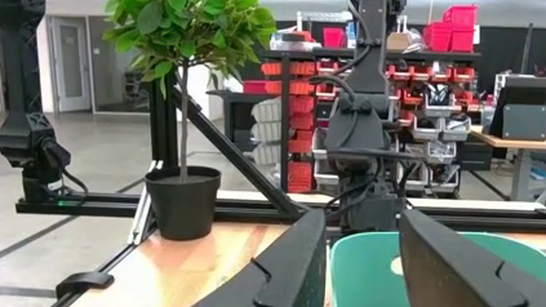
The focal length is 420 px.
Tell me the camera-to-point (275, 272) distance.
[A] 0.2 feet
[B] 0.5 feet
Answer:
A
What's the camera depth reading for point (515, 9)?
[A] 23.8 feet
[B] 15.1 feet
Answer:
B
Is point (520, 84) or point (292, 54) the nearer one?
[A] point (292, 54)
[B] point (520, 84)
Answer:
B
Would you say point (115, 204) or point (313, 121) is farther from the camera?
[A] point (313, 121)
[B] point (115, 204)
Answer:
A
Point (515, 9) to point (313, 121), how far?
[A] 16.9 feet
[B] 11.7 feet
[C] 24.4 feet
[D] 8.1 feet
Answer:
B
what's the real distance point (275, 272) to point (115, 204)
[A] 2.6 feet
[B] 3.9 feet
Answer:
A
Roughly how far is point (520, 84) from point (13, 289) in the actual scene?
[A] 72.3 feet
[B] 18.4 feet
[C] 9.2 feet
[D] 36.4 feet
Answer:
C
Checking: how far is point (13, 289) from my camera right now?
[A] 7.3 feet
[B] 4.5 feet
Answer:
A
